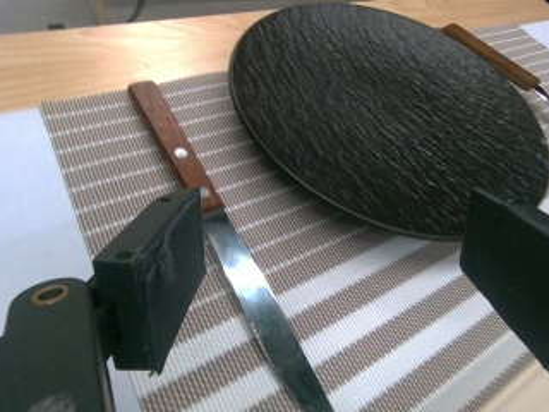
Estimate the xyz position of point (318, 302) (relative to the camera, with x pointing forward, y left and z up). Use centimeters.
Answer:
(17.0, -2.0, -4.4)

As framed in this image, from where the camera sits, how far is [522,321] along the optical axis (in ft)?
0.26

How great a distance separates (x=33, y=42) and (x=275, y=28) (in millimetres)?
169

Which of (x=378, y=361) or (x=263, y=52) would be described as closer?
(x=378, y=361)

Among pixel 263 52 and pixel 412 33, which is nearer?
pixel 263 52

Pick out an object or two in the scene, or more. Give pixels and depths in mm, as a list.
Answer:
- knife (225, 258): 173 mm

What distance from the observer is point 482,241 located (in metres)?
0.09

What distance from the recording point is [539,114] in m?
0.29

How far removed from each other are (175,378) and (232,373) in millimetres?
21

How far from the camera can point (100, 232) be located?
172mm

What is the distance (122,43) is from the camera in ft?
0.93

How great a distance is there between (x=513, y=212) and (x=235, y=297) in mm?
117

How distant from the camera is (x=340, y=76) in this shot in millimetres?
255

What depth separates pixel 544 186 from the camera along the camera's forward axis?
0.21 meters

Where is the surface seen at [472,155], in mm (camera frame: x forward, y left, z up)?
(231, -127, 32)

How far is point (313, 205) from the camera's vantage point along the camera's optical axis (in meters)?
0.20

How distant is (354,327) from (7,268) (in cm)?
14.7

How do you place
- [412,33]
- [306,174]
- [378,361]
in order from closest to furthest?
1. [378,361]
2. [306,174]
3. [412,33]
